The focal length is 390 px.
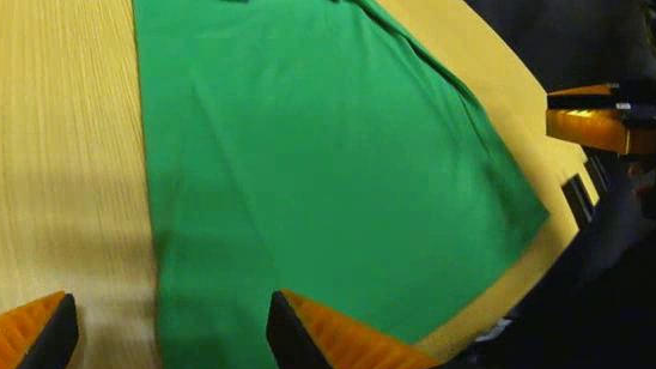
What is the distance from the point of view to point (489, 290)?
10.28 inches

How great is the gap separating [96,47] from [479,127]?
1.125 feet

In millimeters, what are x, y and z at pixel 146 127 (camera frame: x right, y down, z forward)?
(-95, -34, 183)

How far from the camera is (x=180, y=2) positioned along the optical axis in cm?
25.1

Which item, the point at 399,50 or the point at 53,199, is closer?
the point at 53,199

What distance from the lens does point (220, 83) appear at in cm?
22.5

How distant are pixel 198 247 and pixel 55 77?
14.0 cm

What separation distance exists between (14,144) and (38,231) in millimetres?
56

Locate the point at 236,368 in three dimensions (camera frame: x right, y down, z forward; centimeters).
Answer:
(-3.2, 9.2, 14.8)

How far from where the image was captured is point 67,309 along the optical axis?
0.11 m

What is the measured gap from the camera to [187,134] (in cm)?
19.4

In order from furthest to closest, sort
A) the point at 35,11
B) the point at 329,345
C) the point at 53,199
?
the point at 35,11 → the point at 53,199 → the point at 329,345

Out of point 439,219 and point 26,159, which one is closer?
point 26,159

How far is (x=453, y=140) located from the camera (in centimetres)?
32.1

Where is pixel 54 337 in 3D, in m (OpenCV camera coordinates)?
(-0.082, 0.061, 0.093)

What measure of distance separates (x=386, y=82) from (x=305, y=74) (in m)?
0.08

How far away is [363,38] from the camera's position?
33.9cm

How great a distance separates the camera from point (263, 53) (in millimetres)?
261

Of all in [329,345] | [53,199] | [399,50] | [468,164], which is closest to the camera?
[329,345]

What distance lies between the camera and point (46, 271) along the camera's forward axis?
0.406ft

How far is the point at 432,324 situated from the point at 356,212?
0.09 meters

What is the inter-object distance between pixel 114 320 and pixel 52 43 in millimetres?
195

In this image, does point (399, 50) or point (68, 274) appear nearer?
point (68, 274)
